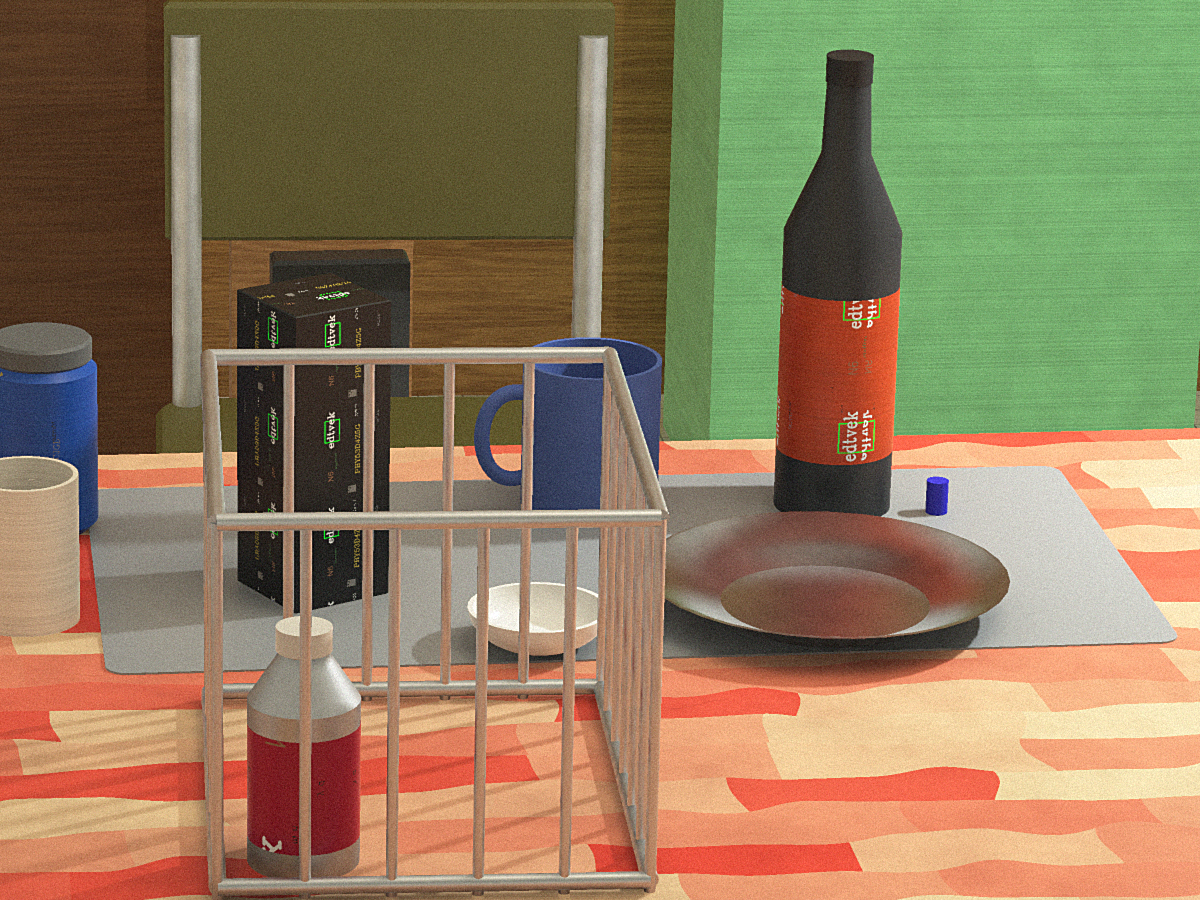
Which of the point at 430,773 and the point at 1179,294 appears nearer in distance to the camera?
the point at 430,773

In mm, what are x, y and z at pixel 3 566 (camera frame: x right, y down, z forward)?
(-355, 69, 2801)

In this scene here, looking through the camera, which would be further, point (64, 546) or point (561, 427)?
point (561, 427)

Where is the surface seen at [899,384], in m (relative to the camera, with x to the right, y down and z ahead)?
(0.354, -0.077, 5.562)

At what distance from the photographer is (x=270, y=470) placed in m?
2.852

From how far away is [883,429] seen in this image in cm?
303.0

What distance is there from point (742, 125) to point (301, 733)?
10.029ft

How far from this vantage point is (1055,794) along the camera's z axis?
262.2cm

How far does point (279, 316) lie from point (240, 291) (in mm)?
45

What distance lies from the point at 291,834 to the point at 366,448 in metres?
0.288

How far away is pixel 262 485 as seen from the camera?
2.863m

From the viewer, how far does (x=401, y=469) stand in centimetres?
312.1

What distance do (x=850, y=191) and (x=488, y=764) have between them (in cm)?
52.6

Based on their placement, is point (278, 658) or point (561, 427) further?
point (561, 427)

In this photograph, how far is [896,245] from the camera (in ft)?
9.829

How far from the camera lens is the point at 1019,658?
2.819 metres

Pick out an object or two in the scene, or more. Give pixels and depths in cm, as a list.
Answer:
- bottle (283, 760): 246.5 cm
- box (316, 433): 282.9 cm

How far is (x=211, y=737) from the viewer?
2433 mm
